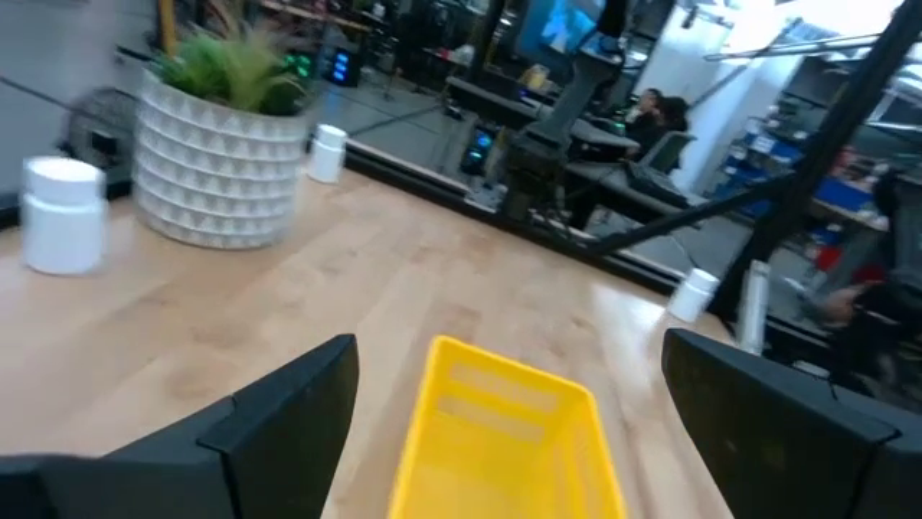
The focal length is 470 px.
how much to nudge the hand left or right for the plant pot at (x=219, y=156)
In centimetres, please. 20.5 cm to the left.
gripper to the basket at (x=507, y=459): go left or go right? Right.
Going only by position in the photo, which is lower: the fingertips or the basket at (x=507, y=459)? The basket at (x=507, y=459).
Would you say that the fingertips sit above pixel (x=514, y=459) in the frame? Yes.
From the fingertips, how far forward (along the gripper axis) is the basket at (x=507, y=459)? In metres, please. ~0.153 m.
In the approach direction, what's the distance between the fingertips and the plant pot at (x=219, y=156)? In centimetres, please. ~27.6 cm.
